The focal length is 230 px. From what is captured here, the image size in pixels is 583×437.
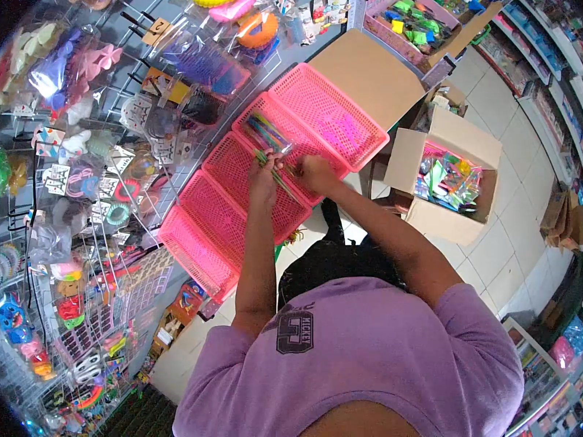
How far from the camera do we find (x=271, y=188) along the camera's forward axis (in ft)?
1.44

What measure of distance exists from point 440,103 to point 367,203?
106.3cm

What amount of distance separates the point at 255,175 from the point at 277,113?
233mm

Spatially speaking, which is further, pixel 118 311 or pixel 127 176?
pixel 118 311

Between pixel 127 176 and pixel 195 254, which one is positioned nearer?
pixel 127 176

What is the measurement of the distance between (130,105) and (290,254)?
3.767ft

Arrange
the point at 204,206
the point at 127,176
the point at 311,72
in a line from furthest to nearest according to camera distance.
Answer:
the point at 204,206 > the point at 311,72 > the point at 127,176

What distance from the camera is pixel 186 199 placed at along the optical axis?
614 millimetres

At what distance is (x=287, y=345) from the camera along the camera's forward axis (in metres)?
0.22

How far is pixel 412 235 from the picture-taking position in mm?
353

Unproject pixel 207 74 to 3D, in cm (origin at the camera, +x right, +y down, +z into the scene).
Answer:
(-12.9, -21.6, 27.0)

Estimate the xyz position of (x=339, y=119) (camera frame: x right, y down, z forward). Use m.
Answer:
(0.121, -0.260, 0.537)

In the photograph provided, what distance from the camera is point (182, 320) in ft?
4.55

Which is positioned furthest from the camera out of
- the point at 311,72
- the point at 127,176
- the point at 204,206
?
the point at 204,206

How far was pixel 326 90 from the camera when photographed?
0.53 metres

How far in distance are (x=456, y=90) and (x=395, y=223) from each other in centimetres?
126.8

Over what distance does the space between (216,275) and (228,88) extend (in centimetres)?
53.3

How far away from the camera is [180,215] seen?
634 mm

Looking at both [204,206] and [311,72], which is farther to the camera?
[204,206]

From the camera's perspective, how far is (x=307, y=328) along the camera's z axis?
24.5cm

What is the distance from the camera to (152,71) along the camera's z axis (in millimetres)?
223

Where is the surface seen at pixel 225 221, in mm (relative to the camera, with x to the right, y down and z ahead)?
(-187, 8, 621)

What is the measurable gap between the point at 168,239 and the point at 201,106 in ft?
1.55
